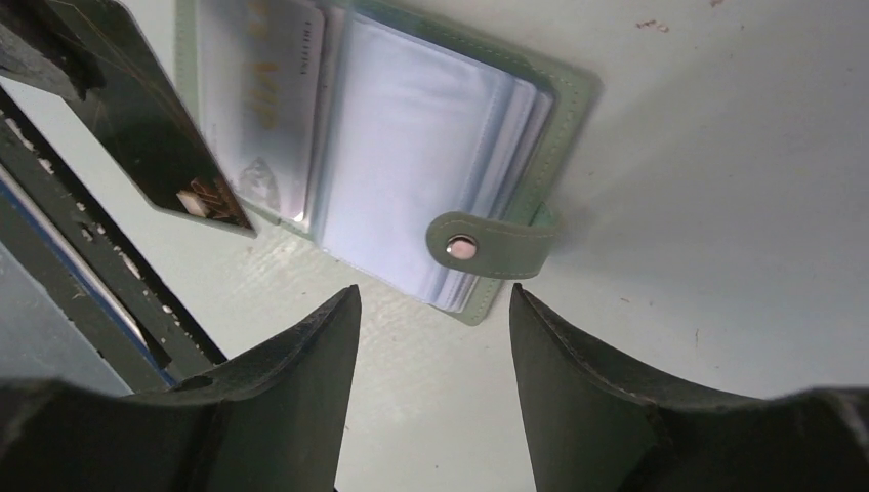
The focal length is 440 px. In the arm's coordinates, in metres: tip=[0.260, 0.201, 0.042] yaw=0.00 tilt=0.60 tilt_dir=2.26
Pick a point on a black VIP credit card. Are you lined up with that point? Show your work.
Black VIP credit card: at (131, 110)
Going straight down, the gripper lands at: (453, 272)
Gap right in the picture ≈ -0.088 m
Gap up in the picture ≈ 0.060 m
Picture right, in the arm's axes = (cos(yaw), sin(yaw)) = (cos(0.00), sin(0.00)) = (1.000, 0.000)
Picture up, in the arm's axes = (-sin(yaw), cos(yaw)) = (0.000, 1.000)
Move = gap right × picture right + gap up × picture up = -0.088 × (1.000, 0.000) + 0.060 × (0.000, 1.000) = (-0.088, 0.060) m
Goal = tip + move = (0.260, 0.201) + (-0.088, 0.060) = (0.172, 0.261) m
Distance to move = √((-0.088)² + 0.060²) = 0.107 m
Lined up (within 0.02 m)? 0.107 ≥ 0.02, so no
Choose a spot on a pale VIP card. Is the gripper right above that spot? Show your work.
Pale VIP card: at (260, 35)
Going straight down, the gripper lands at: (453, 272)
Gap right in the picture ≈ -0.078 m
Gap up in the picture ≈ 0.080 m
Picture right, in the arm's axes = (cos(yaw), sin(yaw)) = (cos(0.00), sin(0.00)) = (1.000, 0.000)
Picture up, in the arm's axes = (-sin(yaw), cos(yaw)) = (0.000, 1.000)
Move = gap right × picture right + gap up × picture up = -0.078 × (1.000, 0.000) + 0.080 × (0.000, 1.000) = (-0.078, 0.080) m
Goal = tip + move = (0.260, 0.201) + (-0.078, 0.080) = (0.182, 0.281) m
Distance to move = √((-0.078)² + 0.080²) = 0.112 m
Lined up (within 0.02 m)? 0.112 ≥ 0.02, so no
